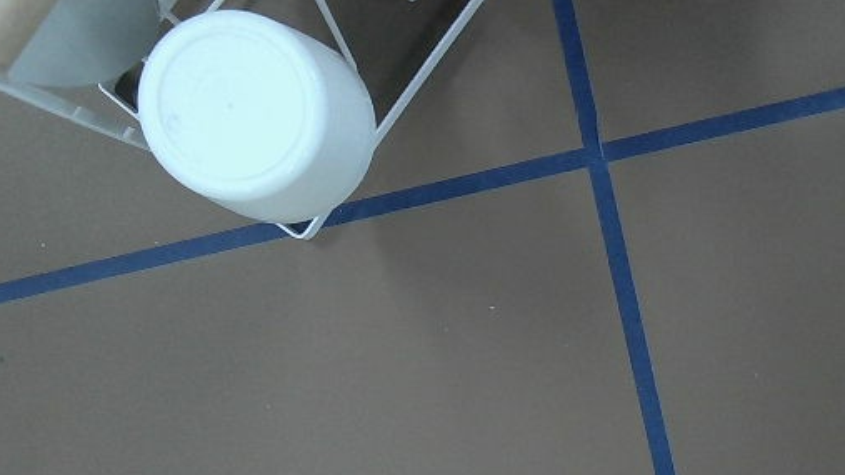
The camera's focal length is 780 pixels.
1. Would you mind estimating how wide the white cup at 254,114 is?
0.076 meters.
2. So how far away from us is the white cup at 254,114 in this picture?
0.231 meters.
